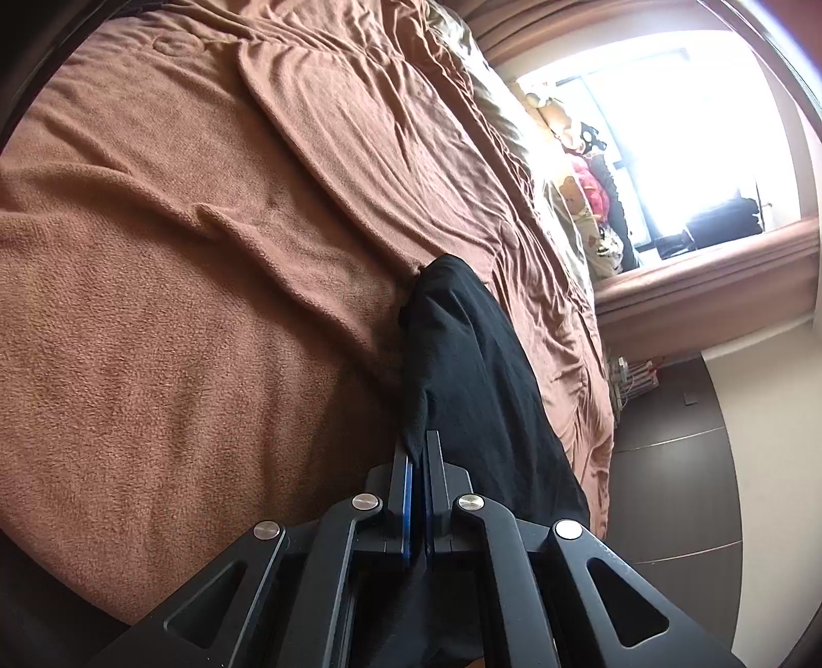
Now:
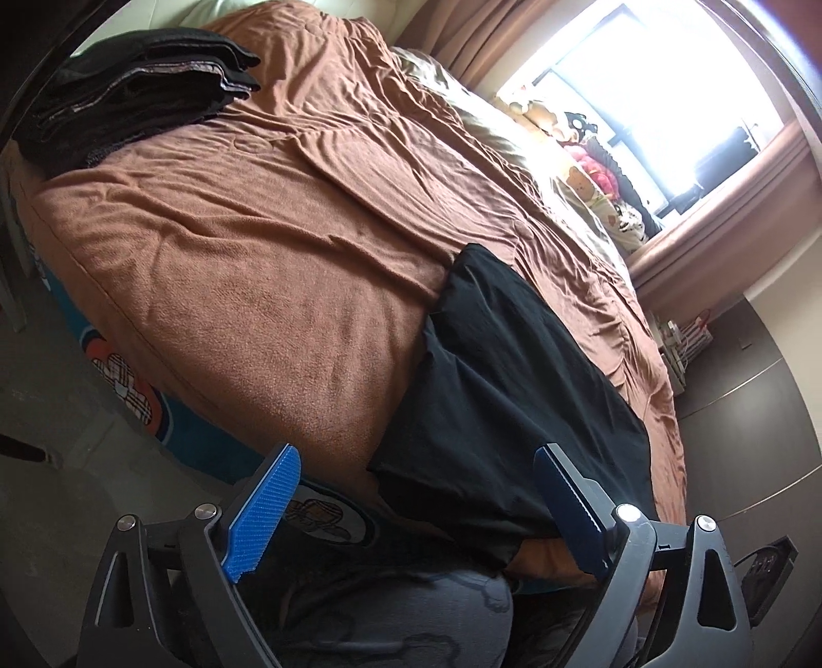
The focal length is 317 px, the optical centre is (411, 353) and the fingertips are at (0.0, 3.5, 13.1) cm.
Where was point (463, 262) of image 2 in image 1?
[447, 285]
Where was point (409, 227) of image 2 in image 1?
[358, 207]
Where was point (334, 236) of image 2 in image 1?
[209, 209]
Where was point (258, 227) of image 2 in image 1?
[83, 185]
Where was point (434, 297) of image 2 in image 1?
[366, 343]
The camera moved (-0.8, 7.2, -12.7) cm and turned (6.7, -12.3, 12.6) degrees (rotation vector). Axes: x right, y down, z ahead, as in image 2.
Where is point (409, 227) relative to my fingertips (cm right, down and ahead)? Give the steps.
Match in image 1: (358, 207)
Lens distortion: small
With the camera's turn undone = (358, 207) rotated by (-6.7, 12.3, -12.6) degrees = (402, 259)
Parallax in y = 259 − 227 = 32 px
Pixels from centre = 259 − 353 = -94 px
Depth = (focal length × move down − pixels from centre × move ahead) / parallax = (317 × 7.2 − (-94) × (-12.7)) / 32 = (2282.4 − 1193.8) / 32 = 1088.6 / 32 = 34.0 cm
Right of the camera ≈ -0.2 cm
Down from the camera ≈ -14.3 cm
From the fingertips = (right, down, depth) − fingertips = (-0.2, -14.3, 34.0) − (0.0, 3.5, 13.1) = (-0.2, -17.8, 20.9) cm
Between the fingers? no
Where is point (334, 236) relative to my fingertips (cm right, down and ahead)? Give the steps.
Match in image 1: (209, 209)
Lens distortion: large, but it mostly cancels out here
With the camera's turn undone = (209, 209) rotated by (-6.7, 12.3, -12.6) degrees = (281, 297)
Parallax in y = 297 − 236 = 61 px
Pixels from centre = 297 − 353 = -56 px
Depth = (focal length × move down − pixels from centre × move ahead) / parallax = (317 × 7.2 − (-56) × (-12.7)) / 61 = (2282.4 − 711.2) / 61 = 1571.2 / 61 = 25.8 cm
Right of the camera ≈ -6.7 cm
Down from the camera ≈ -10.3 cm
From the fingertips = (right, down, depth) − fingertips = (-6.7, -10.3, 25.8) − (0.0, 3.5, 13.1) = (-6.7, -13.8, 12.7) cm
Between the fingers? no
